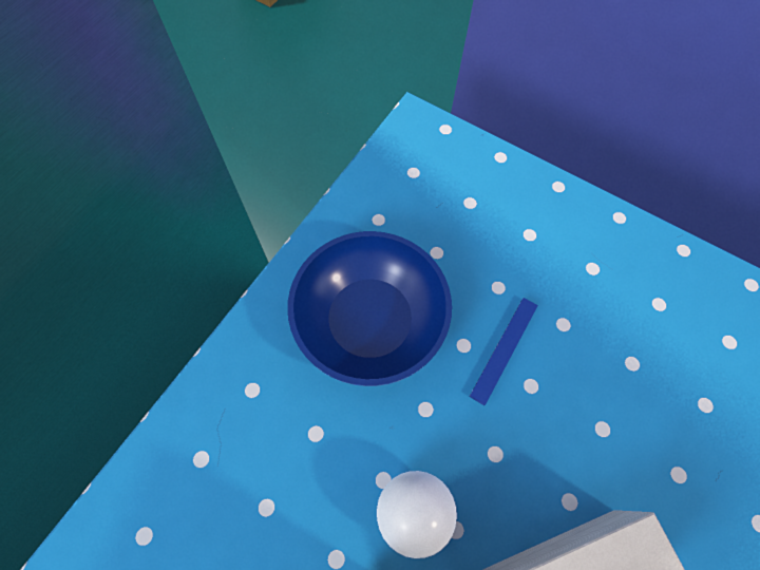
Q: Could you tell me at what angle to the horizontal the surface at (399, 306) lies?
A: 0 degrees
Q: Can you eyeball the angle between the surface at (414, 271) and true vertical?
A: 41 degrees
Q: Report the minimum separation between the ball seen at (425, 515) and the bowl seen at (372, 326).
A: 0.05 m
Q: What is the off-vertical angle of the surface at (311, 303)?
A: 46 degrees
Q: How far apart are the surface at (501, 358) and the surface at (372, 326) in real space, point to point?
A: 0.09 m
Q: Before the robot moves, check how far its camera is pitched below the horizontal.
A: 67 degrees
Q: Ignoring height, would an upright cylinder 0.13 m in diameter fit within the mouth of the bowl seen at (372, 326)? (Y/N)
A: N
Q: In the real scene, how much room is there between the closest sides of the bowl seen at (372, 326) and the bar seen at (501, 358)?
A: 0.04 m
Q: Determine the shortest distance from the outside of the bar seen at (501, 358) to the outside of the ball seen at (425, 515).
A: 0.06 m
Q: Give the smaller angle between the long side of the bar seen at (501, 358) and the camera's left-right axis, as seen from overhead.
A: 58 degrees
